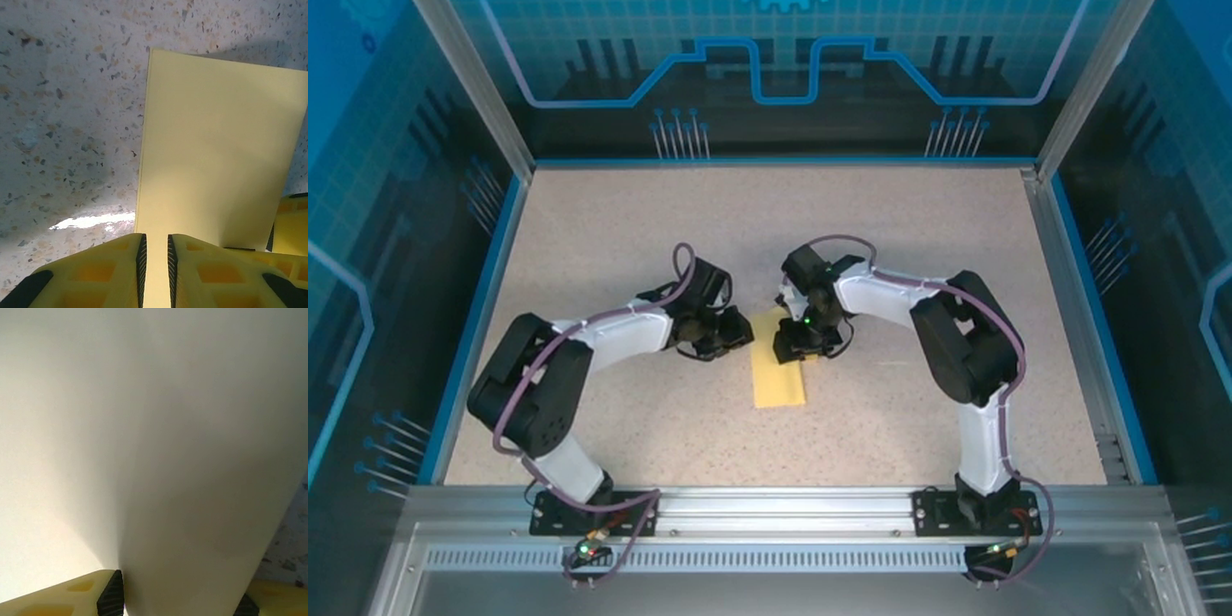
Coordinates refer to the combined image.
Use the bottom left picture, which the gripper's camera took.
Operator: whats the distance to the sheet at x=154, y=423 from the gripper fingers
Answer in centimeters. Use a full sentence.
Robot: The sheet at x=154, y=423 sits 4.7 centimeters from the gripper's fingertips.
